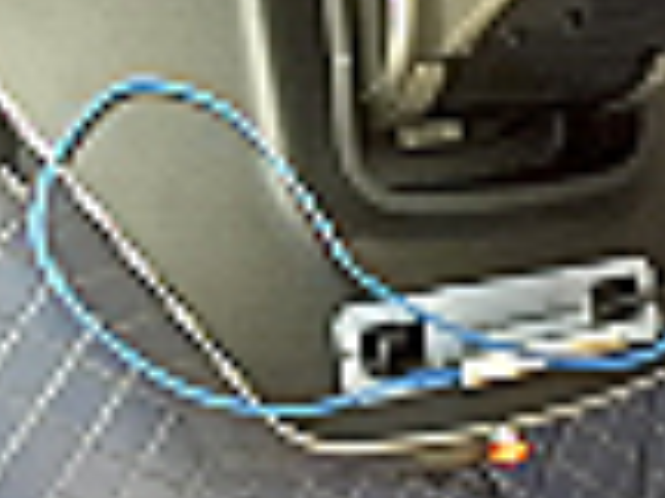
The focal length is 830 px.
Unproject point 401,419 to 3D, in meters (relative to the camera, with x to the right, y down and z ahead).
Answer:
(0.037, 0.091, 0.441)

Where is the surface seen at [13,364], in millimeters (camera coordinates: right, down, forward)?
(-256, 93, 679)

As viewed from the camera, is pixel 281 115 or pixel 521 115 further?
pixel 521 115

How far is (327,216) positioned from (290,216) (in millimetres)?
19

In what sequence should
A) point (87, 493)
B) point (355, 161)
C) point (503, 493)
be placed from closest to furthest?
point (355, 161) < point (87, 493) < point (503, 493)

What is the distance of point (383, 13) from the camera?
1.268 feet

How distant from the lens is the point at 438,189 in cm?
47.0

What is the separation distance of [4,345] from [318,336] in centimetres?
35.5

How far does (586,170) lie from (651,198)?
5.8 cm

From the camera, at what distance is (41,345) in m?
0.69

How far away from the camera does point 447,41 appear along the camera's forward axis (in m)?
0.37

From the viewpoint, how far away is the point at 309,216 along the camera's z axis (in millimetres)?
431

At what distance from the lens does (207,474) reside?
0.74 metres

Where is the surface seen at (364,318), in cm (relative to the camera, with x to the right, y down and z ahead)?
(1.7, 3.7, 43.9)

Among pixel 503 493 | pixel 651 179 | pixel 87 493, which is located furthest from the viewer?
pixel 503 493

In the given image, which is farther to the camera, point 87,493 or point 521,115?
point 87,493

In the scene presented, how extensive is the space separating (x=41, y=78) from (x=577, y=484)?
73.9 cm

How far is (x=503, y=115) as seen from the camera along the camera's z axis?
0.50 metres

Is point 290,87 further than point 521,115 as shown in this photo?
No

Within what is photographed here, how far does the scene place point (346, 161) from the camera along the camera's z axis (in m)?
0.41

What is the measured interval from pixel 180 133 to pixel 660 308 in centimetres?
31.3

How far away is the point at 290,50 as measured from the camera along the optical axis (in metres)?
0.42
